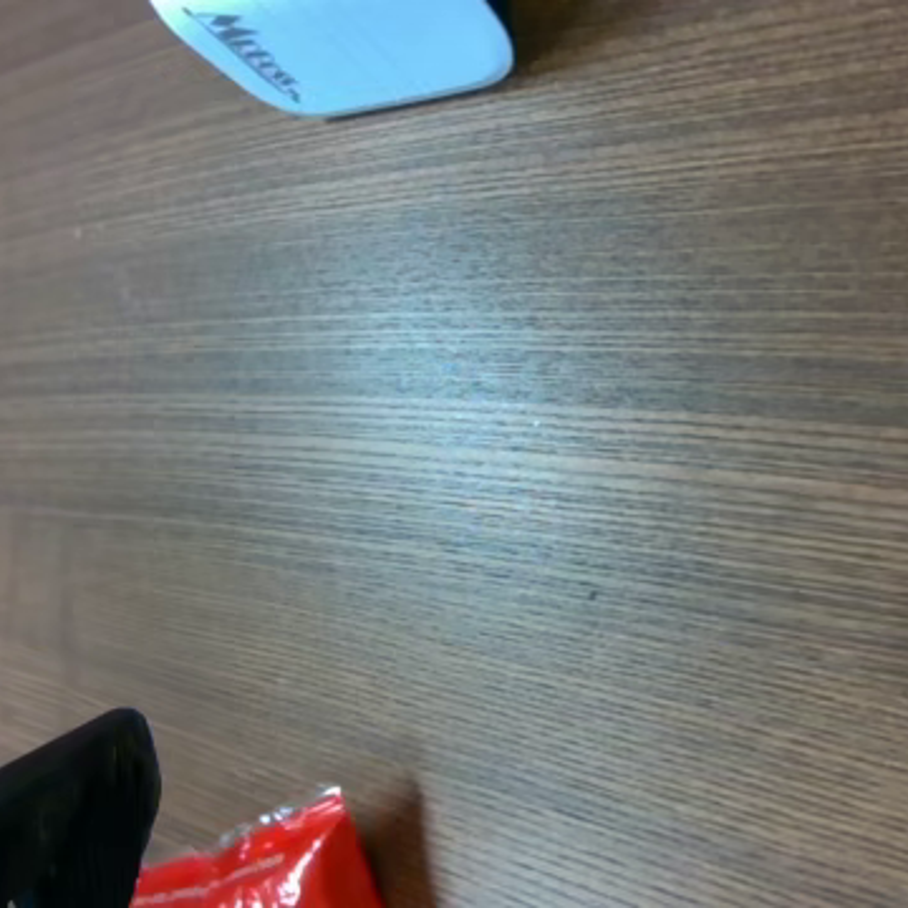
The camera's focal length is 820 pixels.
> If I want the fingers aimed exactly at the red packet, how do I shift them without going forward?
left: 2.8 inches and down: 4.7 inches
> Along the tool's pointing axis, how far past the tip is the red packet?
3.1 inches
